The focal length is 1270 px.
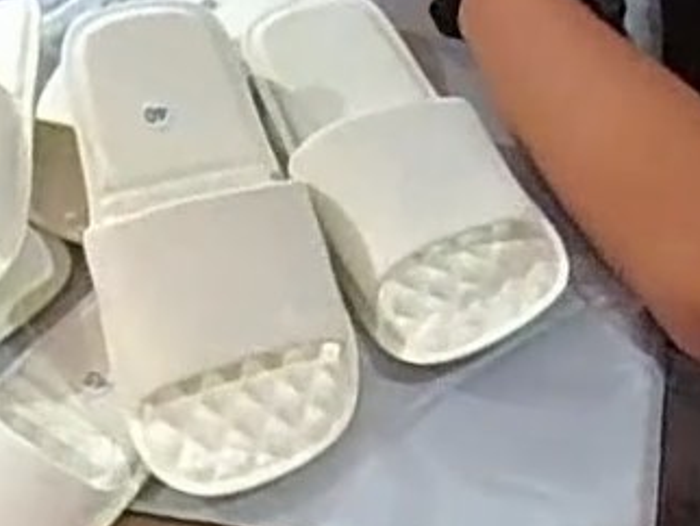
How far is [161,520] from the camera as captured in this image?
50.7 centimetres

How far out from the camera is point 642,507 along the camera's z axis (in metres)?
0.506

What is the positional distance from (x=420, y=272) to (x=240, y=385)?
0.092 metres

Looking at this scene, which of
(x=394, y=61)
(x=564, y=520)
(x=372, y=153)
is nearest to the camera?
(x=564, y=520)

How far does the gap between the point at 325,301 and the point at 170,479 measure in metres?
0.096

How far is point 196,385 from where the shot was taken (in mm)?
517

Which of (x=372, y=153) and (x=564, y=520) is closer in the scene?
(x=564, y=520)

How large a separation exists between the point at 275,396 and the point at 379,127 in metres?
0.128

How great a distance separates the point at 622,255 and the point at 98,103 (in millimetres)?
235

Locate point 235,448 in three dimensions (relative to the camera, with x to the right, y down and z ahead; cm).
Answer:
(-4.4, 7.2, 50.6)

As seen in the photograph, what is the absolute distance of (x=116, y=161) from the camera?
554mm

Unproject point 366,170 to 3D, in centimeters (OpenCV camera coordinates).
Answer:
(0.7, -4.0, 55.4)

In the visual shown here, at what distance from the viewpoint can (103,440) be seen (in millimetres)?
519

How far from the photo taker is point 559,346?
0.544 meters

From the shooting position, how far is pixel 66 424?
0.525 metres

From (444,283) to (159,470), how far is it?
0.468 feet

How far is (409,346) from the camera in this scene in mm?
528

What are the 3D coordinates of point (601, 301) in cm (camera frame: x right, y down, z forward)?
(11.1, 1.7, 56.0)

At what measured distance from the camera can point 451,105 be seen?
0.578m

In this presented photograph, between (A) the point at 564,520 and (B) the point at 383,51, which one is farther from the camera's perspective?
(B) the point at 383,51

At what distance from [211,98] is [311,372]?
0.134 m

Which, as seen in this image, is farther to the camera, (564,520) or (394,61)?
(394,61)

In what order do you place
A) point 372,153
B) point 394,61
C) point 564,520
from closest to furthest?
point 564,520 → point 372,153 → point 394,61
